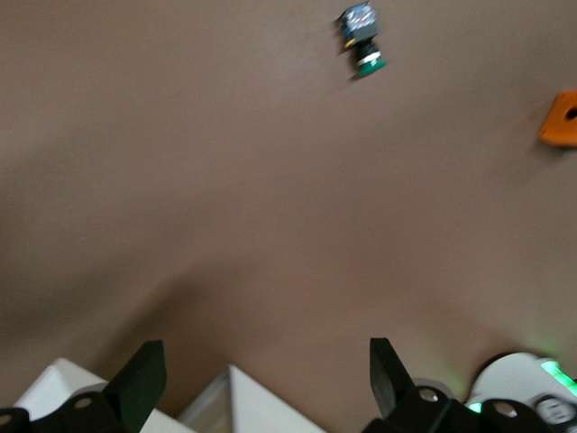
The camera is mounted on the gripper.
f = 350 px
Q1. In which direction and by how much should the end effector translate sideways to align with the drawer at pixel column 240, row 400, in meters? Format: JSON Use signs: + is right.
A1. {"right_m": -0.052}

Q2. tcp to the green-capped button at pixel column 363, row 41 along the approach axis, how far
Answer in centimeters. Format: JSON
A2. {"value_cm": 30.1}

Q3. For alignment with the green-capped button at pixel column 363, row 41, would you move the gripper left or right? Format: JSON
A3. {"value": "right"}

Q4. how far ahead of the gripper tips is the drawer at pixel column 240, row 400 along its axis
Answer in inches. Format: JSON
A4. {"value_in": 10.5}

